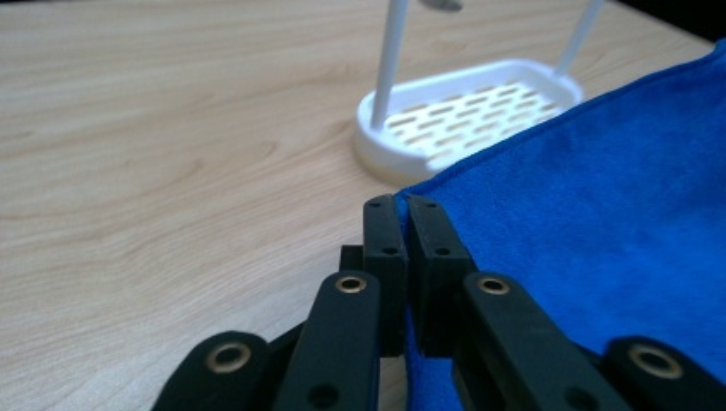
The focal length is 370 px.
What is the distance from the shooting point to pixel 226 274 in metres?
0.161

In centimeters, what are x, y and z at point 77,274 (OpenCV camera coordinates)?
(-11.8, 2.9, 15.3)

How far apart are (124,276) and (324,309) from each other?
13.0 centimetres

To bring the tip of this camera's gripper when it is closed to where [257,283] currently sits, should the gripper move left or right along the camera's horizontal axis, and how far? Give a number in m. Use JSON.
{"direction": "left", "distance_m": 0.055}

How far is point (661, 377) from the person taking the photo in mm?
54

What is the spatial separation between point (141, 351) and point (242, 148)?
118mm

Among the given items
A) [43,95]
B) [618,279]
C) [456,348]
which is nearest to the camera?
[456,348]

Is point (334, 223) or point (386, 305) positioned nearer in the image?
point (386, 305)

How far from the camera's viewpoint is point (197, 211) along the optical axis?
0.181 m

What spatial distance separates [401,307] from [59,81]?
27.5 cm

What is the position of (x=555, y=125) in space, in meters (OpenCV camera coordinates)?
(0.092, -0.038, 0.177)

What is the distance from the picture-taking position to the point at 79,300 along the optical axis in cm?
14.6

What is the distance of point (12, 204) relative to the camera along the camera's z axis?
0.171 meters

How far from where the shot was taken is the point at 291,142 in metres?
0.223

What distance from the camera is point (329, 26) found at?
1.100ft

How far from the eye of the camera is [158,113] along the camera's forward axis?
0.227m

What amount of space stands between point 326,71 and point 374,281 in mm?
243

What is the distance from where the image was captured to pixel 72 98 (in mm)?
227

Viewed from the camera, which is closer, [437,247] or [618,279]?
[437,247]

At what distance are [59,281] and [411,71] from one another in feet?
0.857

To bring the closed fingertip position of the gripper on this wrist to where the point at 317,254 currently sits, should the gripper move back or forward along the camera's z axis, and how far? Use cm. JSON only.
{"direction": "forward", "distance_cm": 6.0}

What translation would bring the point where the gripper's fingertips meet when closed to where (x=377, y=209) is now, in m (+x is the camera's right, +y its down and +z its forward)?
(-0.006, -0.006, -0.011)

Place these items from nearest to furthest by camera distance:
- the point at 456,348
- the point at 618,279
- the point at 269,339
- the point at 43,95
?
the point at 456,348
the point at 269,339
the point at 618,279
the point at 43,95

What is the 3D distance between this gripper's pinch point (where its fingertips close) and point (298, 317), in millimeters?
65

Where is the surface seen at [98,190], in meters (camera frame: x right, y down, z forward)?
(-0.131, -0.007, 0.182)

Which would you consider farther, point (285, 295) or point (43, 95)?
point (43, 95)

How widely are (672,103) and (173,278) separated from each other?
0.832 feet
